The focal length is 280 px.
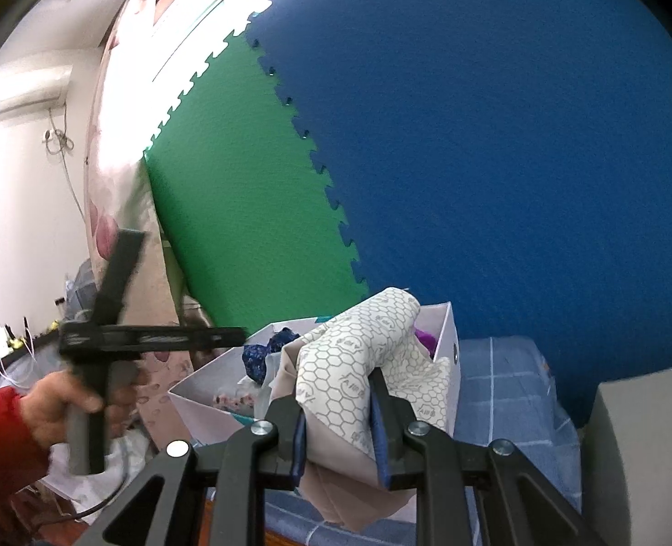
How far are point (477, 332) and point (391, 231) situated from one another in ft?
0.76

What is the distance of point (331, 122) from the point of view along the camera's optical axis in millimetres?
445

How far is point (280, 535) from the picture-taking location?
0.16m

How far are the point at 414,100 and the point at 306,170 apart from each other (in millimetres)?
237

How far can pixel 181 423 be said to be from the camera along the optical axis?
0.64 metres

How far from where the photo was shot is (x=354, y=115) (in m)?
0.42

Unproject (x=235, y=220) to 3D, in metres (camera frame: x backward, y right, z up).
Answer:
(-0.646, -0.244, 0.132)

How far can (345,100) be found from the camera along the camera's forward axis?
41.6cm

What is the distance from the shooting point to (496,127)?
1.060 feet

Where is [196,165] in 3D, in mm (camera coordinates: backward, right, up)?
(-644, -370, 293)

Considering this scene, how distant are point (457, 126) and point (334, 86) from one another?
0.712 feet

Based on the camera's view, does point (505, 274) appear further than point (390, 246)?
No

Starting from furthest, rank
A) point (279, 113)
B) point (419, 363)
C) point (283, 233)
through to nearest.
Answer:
point (283, 233) → point (279, 113) → point (419, 363)

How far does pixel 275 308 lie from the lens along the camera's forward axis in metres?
0.69

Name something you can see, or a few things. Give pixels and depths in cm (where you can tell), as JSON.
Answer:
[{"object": "grey cushion", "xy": [640, 463]}, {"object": "red sleeve", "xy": [5, 431]}, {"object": "drawer", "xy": [448, 330]}, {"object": "blue checked bedsheet", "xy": [499, 403], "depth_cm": 26.1}]

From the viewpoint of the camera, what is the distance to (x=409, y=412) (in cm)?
7.7

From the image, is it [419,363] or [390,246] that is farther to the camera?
[390,246]

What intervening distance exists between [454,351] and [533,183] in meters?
0.28
